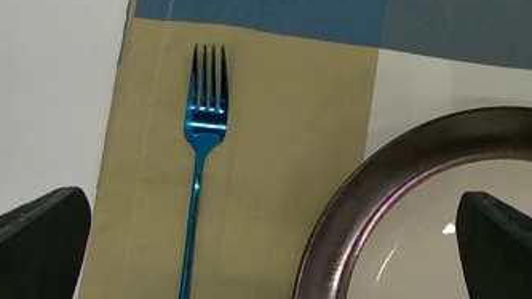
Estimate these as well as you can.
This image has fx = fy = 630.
Q1. Find the left/right offset of the fork relative to the tips of the gripper.
A1. The side-to-side move that centers the gripper on the fork is 0.044 meters left.

Q2. am i left of the placemat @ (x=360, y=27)
A2. Yes

Q3. If the hand keeps moving straight where it points, how far until the fingertips are level with the fork?
A3. To be level with the fork, the gripper must still advance 0.148 meters.

